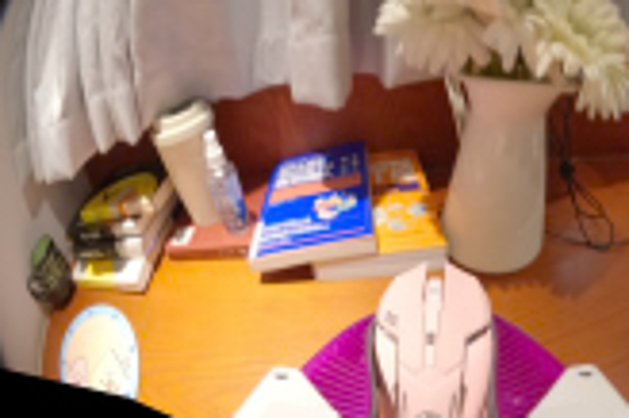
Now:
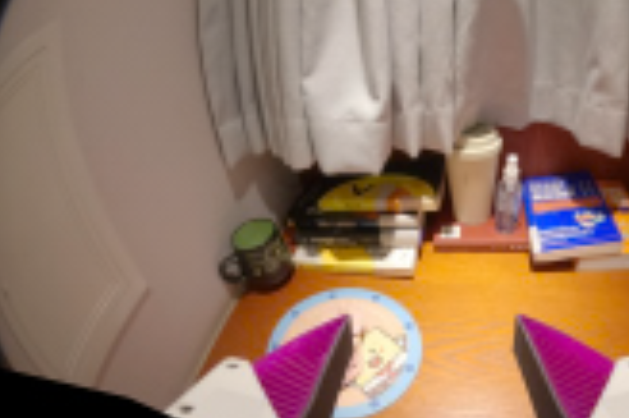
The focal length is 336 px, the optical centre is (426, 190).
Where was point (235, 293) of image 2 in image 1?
[46, 310]
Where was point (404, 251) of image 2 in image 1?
[136, 262]
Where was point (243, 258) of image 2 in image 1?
[37, 276]
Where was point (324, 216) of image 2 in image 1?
[84, 228]
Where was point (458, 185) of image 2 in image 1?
[175, 179]
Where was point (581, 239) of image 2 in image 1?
[310, 236]
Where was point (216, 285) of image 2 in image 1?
[29, 302]
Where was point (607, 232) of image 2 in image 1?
[353, 222]
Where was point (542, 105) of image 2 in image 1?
[274, 62]
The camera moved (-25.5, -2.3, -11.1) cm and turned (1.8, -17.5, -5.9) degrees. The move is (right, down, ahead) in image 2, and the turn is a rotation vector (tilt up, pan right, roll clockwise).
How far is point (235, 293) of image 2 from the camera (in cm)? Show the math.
In image 1: (46, 310)
Lens distortion: too large to triangulate
Depth ≈ 47.8 cm
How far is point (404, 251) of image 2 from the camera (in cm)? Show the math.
In image 1: (136, 262)
Lens distortion: too large to triangulate
Depth ≈ 52.3 cm
